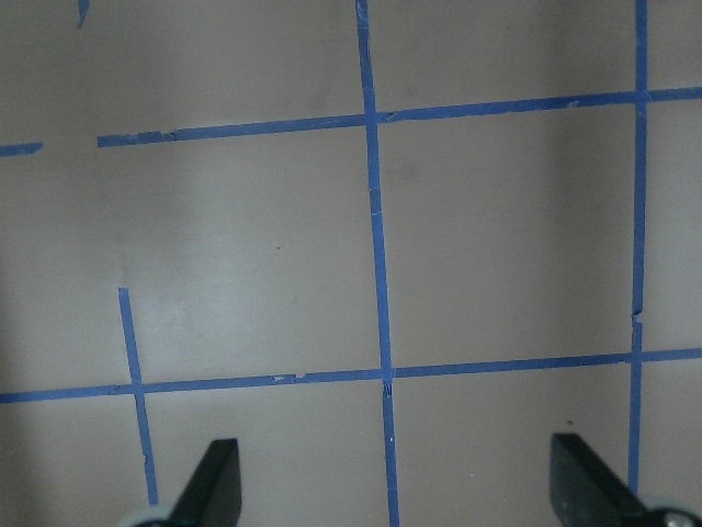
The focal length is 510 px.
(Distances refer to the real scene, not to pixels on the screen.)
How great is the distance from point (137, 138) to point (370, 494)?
0.413 meters

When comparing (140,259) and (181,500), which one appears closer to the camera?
(181,500)

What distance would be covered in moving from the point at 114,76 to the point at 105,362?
0.891 ft

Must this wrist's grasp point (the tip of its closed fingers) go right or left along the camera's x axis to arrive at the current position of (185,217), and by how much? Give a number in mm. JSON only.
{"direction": "left", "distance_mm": 171}

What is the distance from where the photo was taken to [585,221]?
0.465 metres

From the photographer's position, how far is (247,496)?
1.705 feet

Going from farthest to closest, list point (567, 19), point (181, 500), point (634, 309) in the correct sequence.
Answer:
point (634, 309) → point (567, 19) → point (181, 500)

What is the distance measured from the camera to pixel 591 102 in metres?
0.447

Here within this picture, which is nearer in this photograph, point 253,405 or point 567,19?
point 567,19

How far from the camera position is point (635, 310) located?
1.567 ft

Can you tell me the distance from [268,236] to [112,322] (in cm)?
17.6

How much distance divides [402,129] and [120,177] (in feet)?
0.863

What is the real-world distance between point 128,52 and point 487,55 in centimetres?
31.7

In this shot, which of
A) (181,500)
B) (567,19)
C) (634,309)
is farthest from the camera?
(634,309)

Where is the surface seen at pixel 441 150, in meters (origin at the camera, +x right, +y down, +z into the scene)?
(0.076, -0.099, 0.458)

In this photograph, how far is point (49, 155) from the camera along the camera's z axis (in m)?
0.467

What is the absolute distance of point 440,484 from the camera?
0.512 metres

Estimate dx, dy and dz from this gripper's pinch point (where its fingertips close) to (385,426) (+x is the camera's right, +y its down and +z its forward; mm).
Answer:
(17, 105, 344)

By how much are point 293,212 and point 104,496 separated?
358 mm

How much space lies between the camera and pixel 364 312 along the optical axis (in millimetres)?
485

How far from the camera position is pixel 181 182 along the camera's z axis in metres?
0.468

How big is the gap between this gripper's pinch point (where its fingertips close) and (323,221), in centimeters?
32.9

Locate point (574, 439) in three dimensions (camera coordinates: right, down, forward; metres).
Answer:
(0.060, 0.049, 0.139)

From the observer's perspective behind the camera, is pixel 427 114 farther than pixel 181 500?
Yes

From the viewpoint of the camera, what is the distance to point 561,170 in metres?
0.458

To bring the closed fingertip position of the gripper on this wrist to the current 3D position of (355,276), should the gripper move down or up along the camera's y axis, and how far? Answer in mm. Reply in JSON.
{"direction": "up", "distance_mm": 45}

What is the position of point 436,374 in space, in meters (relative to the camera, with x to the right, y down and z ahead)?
(0.077, 0.111, 0.494)
